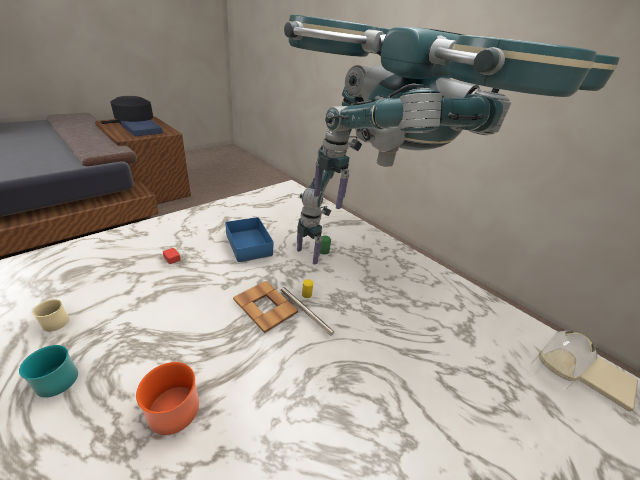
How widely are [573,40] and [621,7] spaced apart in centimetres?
18.8

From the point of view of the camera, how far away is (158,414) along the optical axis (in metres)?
0.57

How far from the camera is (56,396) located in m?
0.65

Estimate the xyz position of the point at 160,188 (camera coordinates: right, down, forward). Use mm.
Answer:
(-1404, -453, 2732)

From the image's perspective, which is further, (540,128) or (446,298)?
(540,128)

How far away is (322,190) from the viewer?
1001mm

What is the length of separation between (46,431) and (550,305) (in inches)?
100.05

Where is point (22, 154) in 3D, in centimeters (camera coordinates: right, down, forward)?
(-208.7, -60.0, 217.7)

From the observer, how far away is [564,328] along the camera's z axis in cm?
205.9

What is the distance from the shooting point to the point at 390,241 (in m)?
1.28

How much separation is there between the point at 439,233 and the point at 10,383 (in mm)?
2468

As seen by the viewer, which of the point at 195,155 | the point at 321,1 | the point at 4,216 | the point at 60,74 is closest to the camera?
the point at 4,216

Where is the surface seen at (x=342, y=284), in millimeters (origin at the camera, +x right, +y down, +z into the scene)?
(75, 148, 1032)

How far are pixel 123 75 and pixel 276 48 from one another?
1.55 m

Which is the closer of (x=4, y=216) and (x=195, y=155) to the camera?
(x=4, y=216)

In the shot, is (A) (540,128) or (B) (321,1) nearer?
(A) (540,128)

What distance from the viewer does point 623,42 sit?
1.46 metres

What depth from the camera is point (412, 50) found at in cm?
70.3

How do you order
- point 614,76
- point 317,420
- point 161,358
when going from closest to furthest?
point 317,420, point 161,358, point 614,76

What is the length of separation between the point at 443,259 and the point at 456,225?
0.33 metres

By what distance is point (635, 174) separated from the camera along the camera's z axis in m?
1.58

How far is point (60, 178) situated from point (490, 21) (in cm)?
282.1

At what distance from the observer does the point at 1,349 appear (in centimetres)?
72.2
